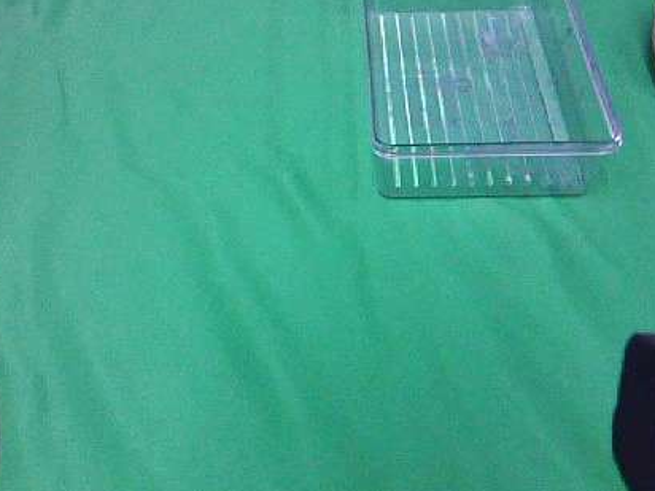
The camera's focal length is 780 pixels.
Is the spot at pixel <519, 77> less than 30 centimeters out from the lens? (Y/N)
N
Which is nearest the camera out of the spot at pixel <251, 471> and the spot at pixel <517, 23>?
the spot at pixel <251, 471>
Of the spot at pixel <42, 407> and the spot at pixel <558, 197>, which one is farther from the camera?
the spot at pixel <558, 197>
